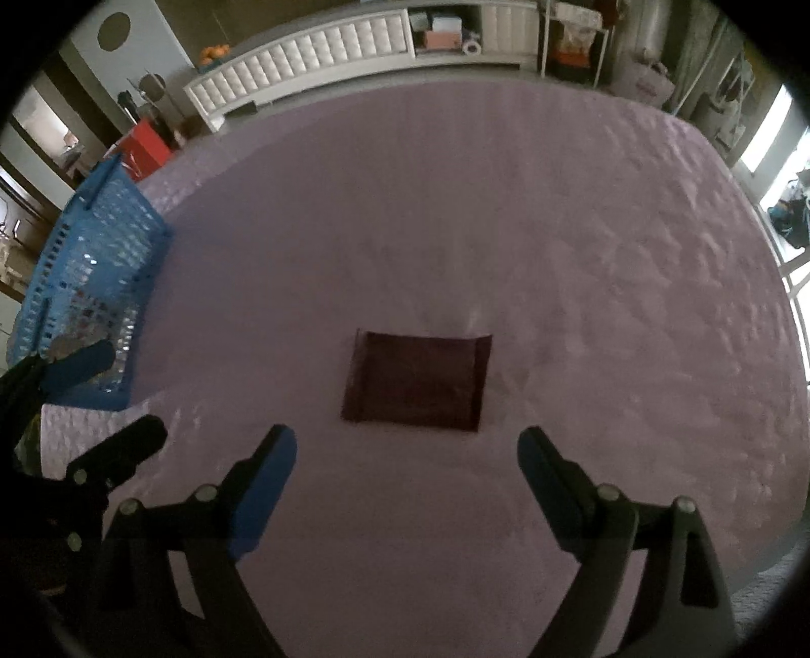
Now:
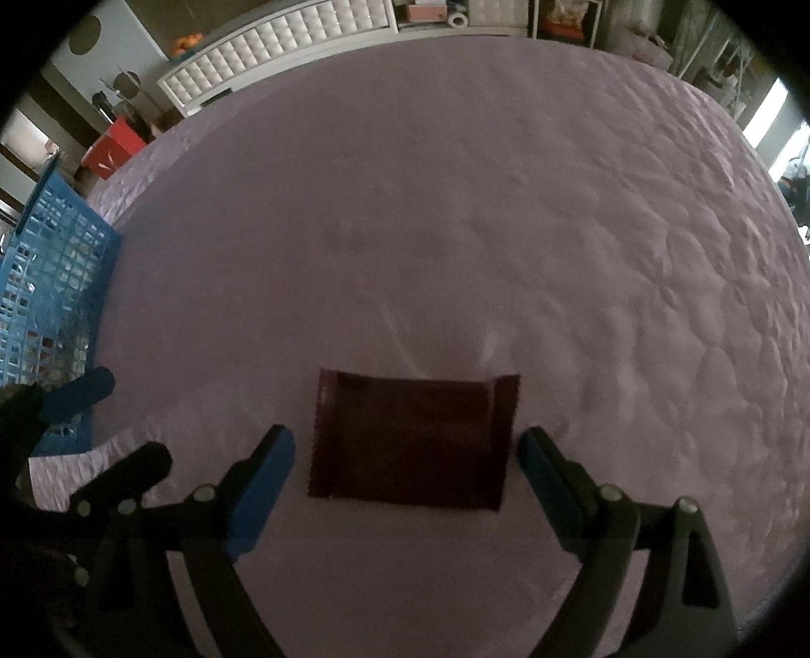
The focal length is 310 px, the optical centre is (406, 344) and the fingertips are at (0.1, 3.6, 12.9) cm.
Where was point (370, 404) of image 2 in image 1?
[387, 354]
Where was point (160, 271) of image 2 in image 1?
[210, 260]
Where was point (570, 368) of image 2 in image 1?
[531, 336]
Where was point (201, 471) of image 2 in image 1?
[236, 428]
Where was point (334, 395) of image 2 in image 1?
[361, 351]
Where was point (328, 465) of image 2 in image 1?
[356, 396]
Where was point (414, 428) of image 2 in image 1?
[418, 370]
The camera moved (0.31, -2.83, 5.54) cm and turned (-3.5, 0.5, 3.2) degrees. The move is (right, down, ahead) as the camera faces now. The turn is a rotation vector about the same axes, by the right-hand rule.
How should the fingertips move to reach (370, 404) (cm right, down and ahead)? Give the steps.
In image 1: (387, 354)
Lens distortion: small
Corrected for the turn = (387, 354) rotated by (3.5, -0.5, -3.2) degrees = (384, 336)
Parallax in y = 336 - 404 = -68 px
Pixels from centre = 336 - 344 = -8 px
Depth = (focal length * move down - pixels from centre * move ahead) / parallax = (310 * (-2.83) - (-8) * 5.54) / (-68) = (-877.3 - (-44.32)) / (-68) = -832.98 / (-68) = 12.2 cm
Right of the camera = (x - centre x) * depth / focal length = (370 - 406) * 12.2 / 310 = -1.4 cm
Down from the camera = (y - centre y) * depth / focal length = (404 - 344) * 12.2 / 310 = 2.4 cm
From the fingertips = (right, down, depth) - fingertips = (-1.4, 2.4, 12.2) - (0.1, 3.6, 12.9) = (-1.5, -1.2, -0.7) cm
Between the fingers? maybe
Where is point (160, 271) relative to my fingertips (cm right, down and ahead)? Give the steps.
In image 1: (210, 260)
Lens distortion: too large to triangulate
Depth ~ 16.3 cm
Right of the camera ~ -17.4 cm
Down from the camera ~ -5.1 cm
From the fingertips = (right, down, depth) - fingertips = (-17.4, -5.1, 16.3) - (0.1, 3.6, 12.9) = (-17.5, -8.7, 3.4) cm
Between the fingers? no
